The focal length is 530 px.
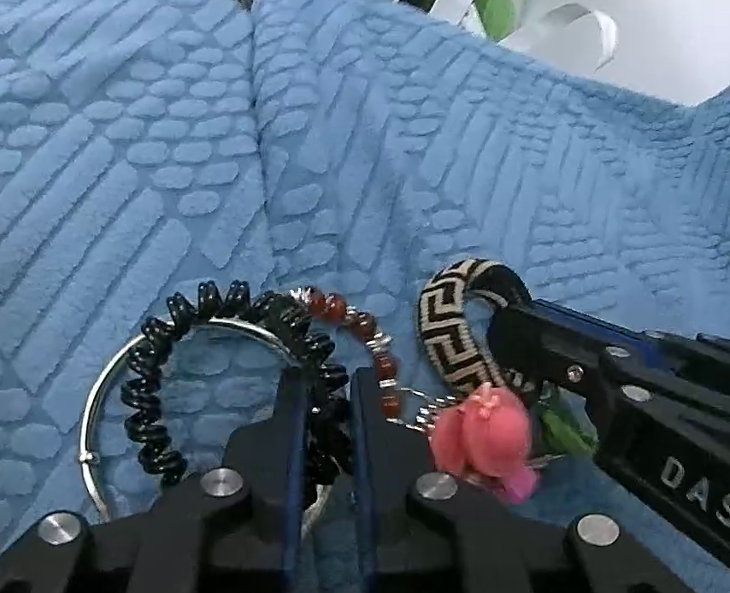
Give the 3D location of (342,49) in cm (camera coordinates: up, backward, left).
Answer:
(9.9, -19.4, 0.8)

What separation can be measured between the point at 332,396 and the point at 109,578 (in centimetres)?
7.6

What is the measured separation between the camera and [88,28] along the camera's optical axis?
15.4 cm

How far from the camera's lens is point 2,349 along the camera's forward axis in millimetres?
108

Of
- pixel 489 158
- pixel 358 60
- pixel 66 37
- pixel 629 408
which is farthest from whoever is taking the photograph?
pixel 489 158

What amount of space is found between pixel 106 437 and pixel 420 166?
14.4cm

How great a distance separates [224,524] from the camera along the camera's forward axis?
0.072m

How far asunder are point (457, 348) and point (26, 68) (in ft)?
0.550

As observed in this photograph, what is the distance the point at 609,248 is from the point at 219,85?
0.630 feet

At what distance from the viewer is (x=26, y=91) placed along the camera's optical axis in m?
0.134

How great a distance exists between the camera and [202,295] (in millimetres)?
129

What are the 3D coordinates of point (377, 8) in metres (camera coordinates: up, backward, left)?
(0.139, -0.228, -0.008)

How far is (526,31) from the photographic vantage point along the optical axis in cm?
47.9

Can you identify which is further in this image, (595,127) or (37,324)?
(595,127)

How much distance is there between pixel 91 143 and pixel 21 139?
2.3 centimetres

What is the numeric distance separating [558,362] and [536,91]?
19.0 centimetres

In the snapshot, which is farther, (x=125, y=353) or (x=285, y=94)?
(x=285, y=94)

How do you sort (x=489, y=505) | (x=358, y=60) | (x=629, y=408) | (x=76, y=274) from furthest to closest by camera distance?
(x=358, y=60) > (x=76, y=274) > (x=629, y=408) > (x=489, y=505)

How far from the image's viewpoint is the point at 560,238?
22.1cm

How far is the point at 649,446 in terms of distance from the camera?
0.307ft

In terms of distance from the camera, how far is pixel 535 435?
0.165 metres

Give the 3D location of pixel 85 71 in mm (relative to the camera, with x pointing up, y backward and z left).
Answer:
(74, -146, 93)
